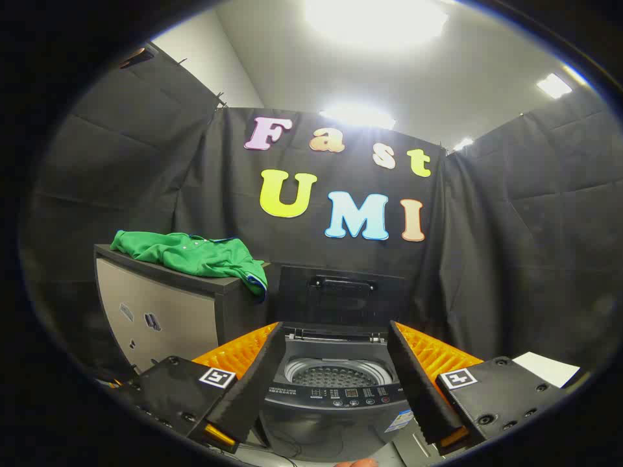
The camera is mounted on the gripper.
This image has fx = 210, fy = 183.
* **Distance (the washing machine located at column 334, row 397, the spot at column 510, row 305) (centimeters):** 91.1
* **distance from camera to the washing machine located at column 334, row 397 (centimeters):** 28.3
* **foreground pick, the green shirt located at column 195, row 254 vs the spot at column 285, row 277:** green shirt located at column 195, row 254
* **lens-to-spot at column 461, row 336 distance (centimeters):** 76.5
